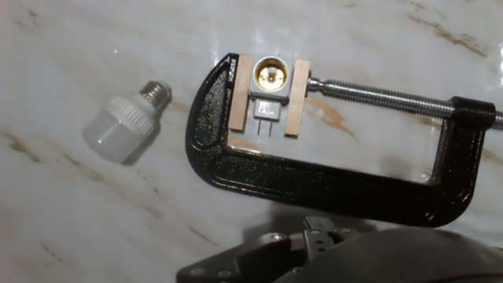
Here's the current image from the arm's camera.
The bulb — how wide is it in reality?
I'd say 0.046 m.
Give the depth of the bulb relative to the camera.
Looks like 0.333 m.
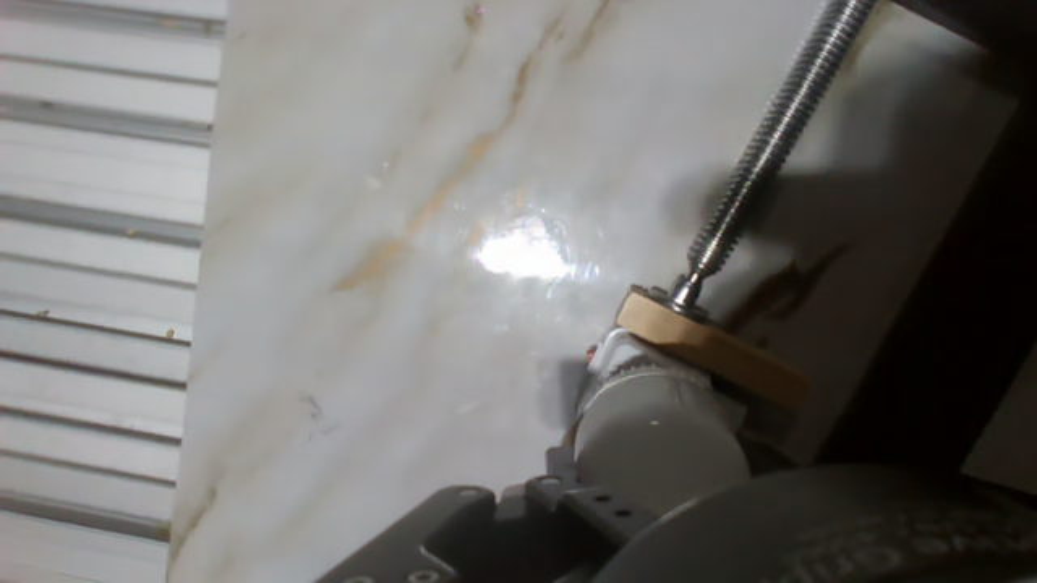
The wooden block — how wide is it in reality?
I'd say 0.016 m.
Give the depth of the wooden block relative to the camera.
Looks like 0.283 m.
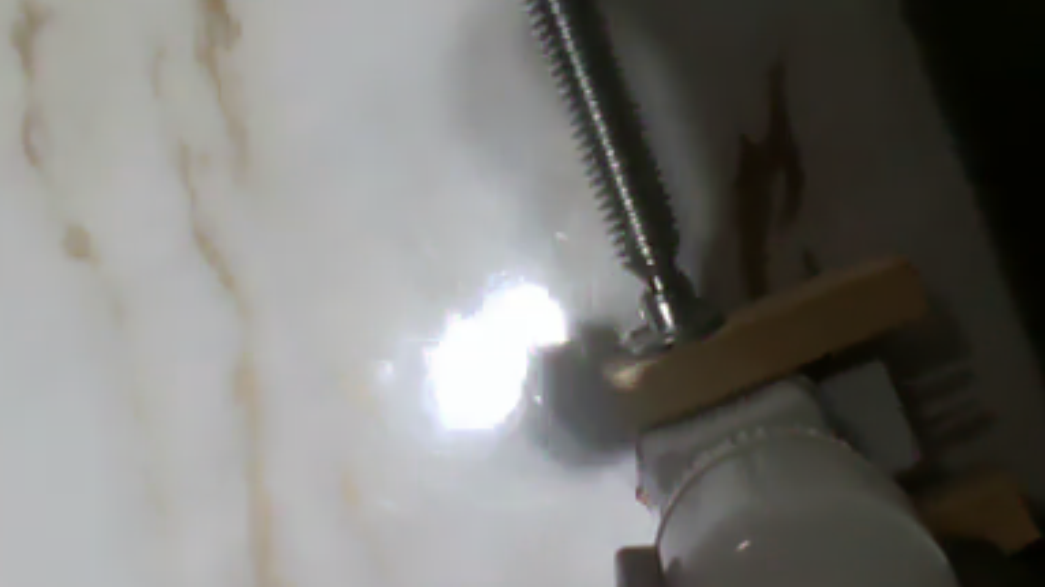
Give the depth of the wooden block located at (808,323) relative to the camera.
Looks like 0.262 m.
